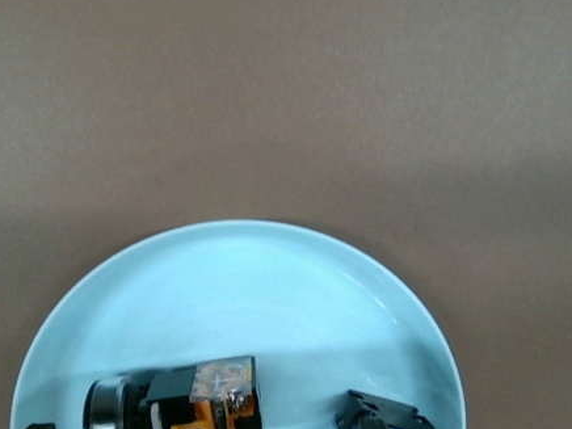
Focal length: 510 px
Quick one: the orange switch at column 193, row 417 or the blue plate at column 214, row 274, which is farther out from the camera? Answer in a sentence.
The more distant is the blue plate.
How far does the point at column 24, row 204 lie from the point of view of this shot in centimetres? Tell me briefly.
Around 20.2 centimetres.
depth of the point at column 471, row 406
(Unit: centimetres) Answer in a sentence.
Its depth is about 23.2 centimetres.
